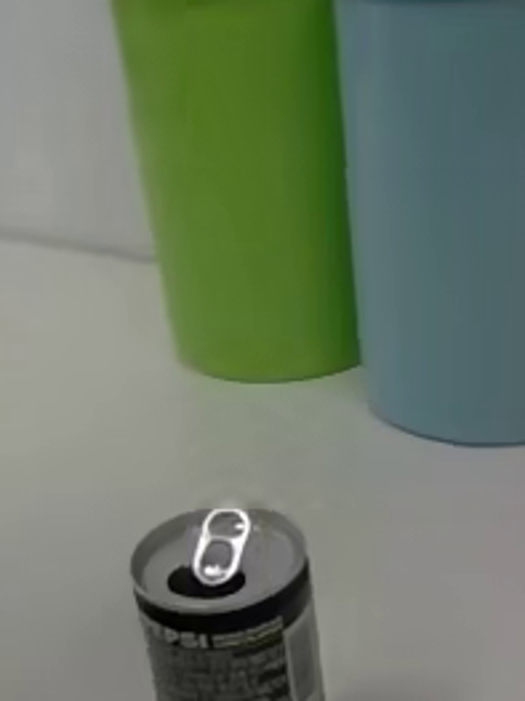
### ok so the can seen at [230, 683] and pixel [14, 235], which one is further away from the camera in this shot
Pixel [14, 235] is further away.

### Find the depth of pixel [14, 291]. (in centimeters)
84.7 centimeters, roughly.

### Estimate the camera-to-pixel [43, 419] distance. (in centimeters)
Approximately 63.2 centimeters.

